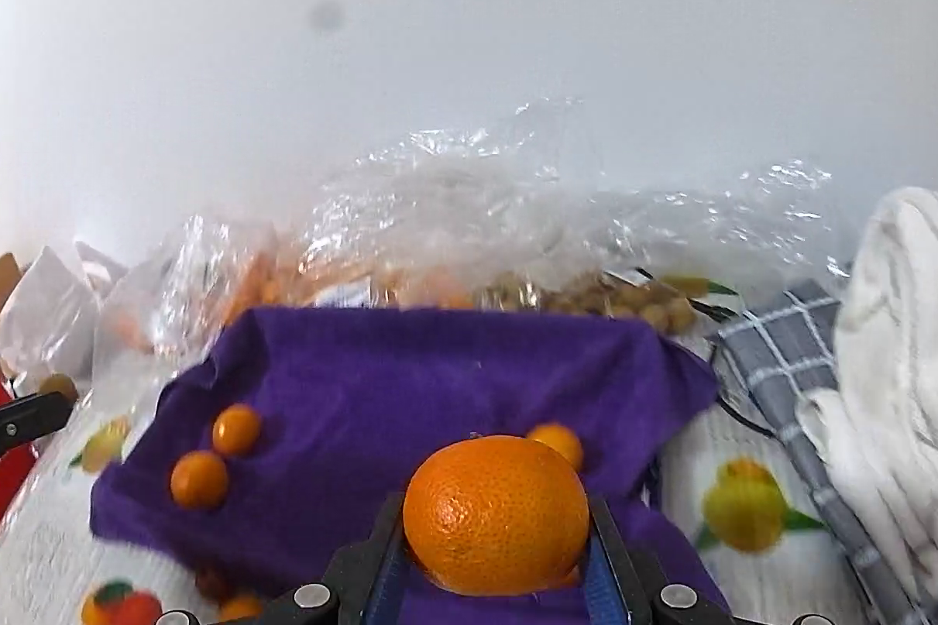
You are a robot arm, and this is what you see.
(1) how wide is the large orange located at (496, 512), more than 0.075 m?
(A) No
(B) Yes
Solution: (A) No
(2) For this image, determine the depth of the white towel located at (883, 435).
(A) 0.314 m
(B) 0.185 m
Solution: (B) 0.185 m
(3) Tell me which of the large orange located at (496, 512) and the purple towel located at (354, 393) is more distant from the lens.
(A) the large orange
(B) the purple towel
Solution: (B) the purple towel
